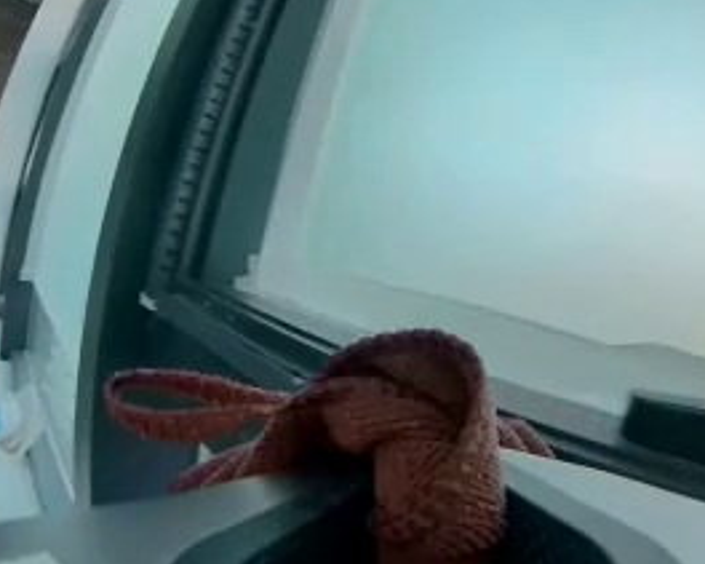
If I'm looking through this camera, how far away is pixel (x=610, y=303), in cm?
17.9
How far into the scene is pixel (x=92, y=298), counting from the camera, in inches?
14.7
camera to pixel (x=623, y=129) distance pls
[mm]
180
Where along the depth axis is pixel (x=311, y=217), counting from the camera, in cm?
34.7
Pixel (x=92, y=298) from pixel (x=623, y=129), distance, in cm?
45.5
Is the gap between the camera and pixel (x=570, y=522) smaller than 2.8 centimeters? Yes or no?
no
